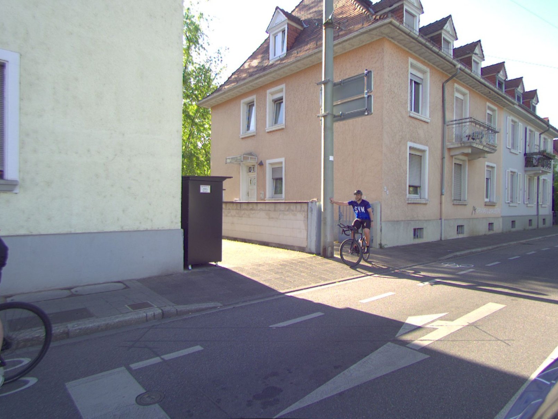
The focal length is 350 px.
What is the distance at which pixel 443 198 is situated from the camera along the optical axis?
50.5 ft

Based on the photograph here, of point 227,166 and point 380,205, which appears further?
point 227,166

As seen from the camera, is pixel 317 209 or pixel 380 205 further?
pixel 380 205

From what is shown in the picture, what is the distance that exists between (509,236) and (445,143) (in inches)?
228

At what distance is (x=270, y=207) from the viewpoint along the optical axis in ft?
37.6

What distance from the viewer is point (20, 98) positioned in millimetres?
5287

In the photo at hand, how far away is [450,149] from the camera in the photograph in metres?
15.8

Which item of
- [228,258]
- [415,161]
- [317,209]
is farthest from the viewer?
[415,161]

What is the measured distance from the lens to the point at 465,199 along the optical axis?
55.1 feet

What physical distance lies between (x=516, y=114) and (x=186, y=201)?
22.9m

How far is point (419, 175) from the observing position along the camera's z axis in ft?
47.2

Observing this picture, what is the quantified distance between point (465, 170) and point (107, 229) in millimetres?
16710

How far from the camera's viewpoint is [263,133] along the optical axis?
56.0ft

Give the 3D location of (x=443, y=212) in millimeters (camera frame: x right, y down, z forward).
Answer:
(7155, 106, 15355)

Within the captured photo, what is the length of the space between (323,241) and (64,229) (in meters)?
6.29

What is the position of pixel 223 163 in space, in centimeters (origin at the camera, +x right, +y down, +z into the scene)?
(-324, -254, 1987)

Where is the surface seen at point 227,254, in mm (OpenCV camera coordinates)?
(-1406, 1179, 9408)

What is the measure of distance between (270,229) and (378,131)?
511 centimetres

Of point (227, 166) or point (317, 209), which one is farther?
point (227, 166)

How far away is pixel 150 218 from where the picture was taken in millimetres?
6731

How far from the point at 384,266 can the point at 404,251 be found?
9.29ft

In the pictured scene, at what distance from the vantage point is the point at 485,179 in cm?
1872

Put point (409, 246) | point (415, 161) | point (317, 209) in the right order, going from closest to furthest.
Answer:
point (317, 209)
point (409, 246)
point (415, 161)
